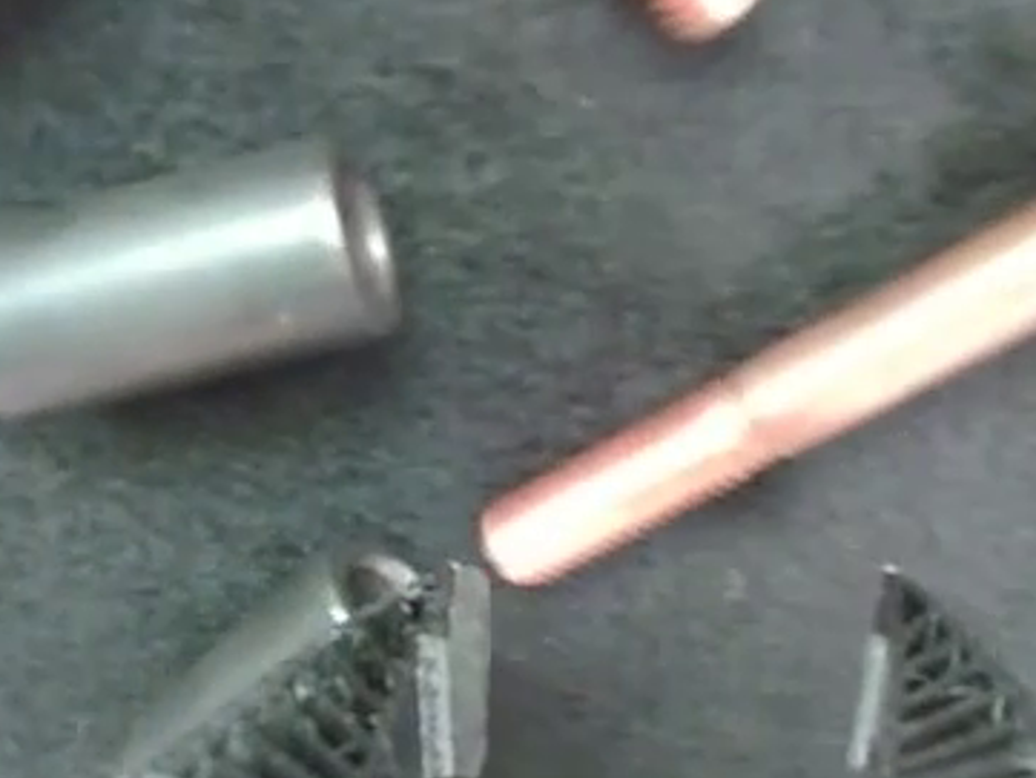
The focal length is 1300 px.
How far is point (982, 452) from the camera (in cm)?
13.3
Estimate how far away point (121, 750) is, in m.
0.159
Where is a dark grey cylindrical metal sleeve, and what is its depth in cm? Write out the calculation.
Position in the image: (176, 279)
Edge pixels: (144, 186), (189, 379)
Span in pixels = √((189 − 144)² + (379 − 186)²) = 198 px
Actual span ≈ 1.8 cm
Depth = focal length × actual span / span in pixels = 1300 × 1.8 / 198 = 11.8 cm
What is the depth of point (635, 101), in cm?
12.0
